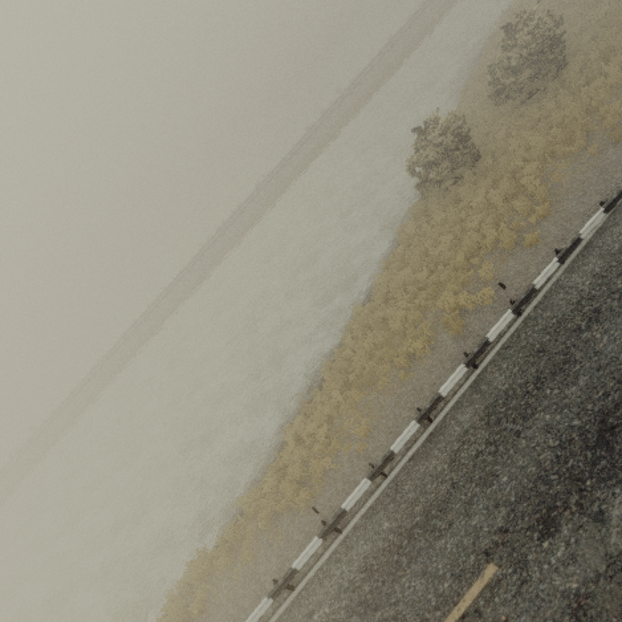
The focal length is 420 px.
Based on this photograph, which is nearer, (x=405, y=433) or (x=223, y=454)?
(x=405, y=433)

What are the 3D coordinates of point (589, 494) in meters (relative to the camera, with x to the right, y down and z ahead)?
(5.54, 3.65, 7.87)

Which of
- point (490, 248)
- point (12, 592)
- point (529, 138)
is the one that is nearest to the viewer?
point (490, 248)

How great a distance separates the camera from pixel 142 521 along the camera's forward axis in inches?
793

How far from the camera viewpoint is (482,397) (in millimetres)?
11018

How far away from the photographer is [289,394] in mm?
18132

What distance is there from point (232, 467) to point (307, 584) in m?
7.44

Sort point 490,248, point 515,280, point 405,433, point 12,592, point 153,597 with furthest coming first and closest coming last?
point 12,592 > point 153,597 > point 490,248 > point 515,280 > point 405,433

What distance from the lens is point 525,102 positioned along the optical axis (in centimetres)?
1961

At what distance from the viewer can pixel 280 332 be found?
74.0 feet

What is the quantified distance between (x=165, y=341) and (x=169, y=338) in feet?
1.93

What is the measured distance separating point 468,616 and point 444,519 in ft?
6.57

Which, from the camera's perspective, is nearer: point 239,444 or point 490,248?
point 490,248

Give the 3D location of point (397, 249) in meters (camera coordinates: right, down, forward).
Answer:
(3.79, -2.61, 18.57)

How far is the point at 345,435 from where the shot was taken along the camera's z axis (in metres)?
13.8

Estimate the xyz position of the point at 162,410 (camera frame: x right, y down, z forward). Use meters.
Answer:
(-9.30, 6.34, 26.93)

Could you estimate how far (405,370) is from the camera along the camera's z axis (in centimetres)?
1389

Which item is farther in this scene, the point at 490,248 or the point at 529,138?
the point at 529,138

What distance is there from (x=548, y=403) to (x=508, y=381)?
128cm

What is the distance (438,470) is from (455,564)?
2285mm
